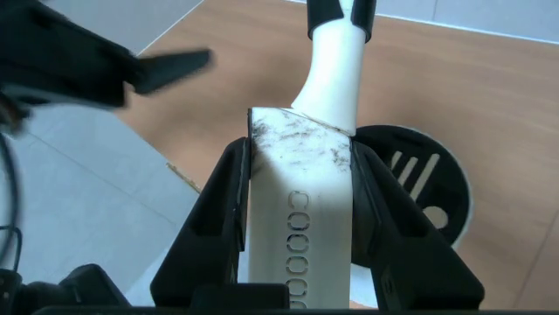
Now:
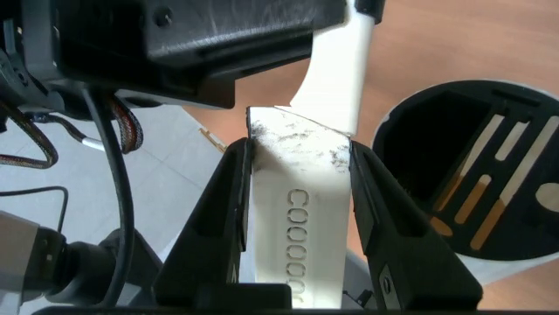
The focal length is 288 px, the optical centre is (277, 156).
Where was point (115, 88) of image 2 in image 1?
moved
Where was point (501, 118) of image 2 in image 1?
[399, 156]
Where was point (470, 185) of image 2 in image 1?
hidden
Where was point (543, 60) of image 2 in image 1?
[456, 101]
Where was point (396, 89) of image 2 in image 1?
hidden
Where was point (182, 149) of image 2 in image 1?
[151, 184]
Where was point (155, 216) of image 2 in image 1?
[122, 254]
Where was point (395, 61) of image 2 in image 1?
hidden
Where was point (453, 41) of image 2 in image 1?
[387, 84]
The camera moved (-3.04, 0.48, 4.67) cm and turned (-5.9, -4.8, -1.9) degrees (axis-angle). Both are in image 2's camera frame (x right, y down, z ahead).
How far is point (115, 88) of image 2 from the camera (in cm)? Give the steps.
Same point in image 1: it moved, so can't triangulate
Depth ~ 12.5 cm
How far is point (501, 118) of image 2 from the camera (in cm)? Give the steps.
Same point in image 1: (399, 156)
Lens distortion: small
Without the rotation = (399, 156) rotated by (5.9, 4.8, 1.9) degrees = (430, 130)
Parallax in x = 430 - 501 = -71 px
Pixels from centre = 430 - 277 = 153 px
Depth = (focal length * move right - pixels from centre * move ahead) / parallax = (288 * (-3.04) - 153 * 4.67) / (-71) = (-875.52 - 714.51) / (-71) = -1590.03 / (-71) = 22.4 cm
